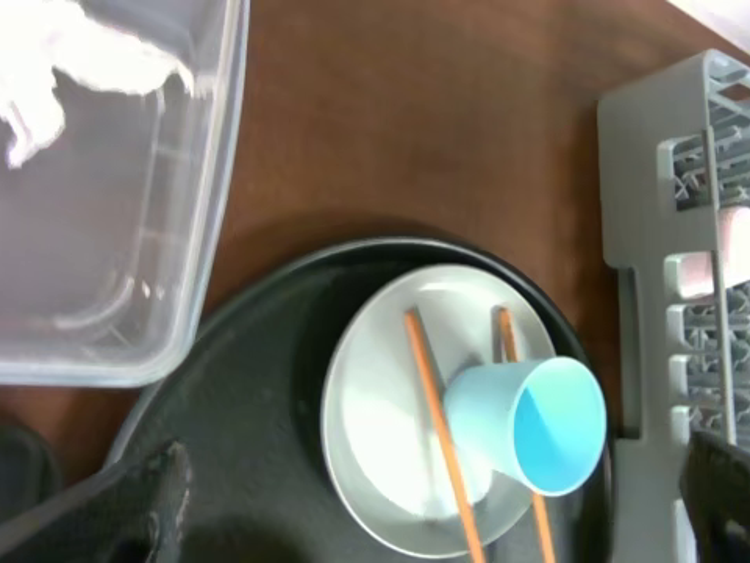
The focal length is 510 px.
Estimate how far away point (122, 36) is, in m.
0.240
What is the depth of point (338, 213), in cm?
33.1
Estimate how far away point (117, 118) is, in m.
0.264
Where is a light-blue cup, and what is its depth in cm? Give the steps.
Location: (538, 429)
Opposite edges: (453, 437), (606, 421)
Apparent span = sqrt((606 - 453)^2 + (437 - 421)^2) = 154 px
True span: about 9.7 cm
Depth = focal length * true span / apparent span = 510 * 9.7 / 154 = 32.1 cm
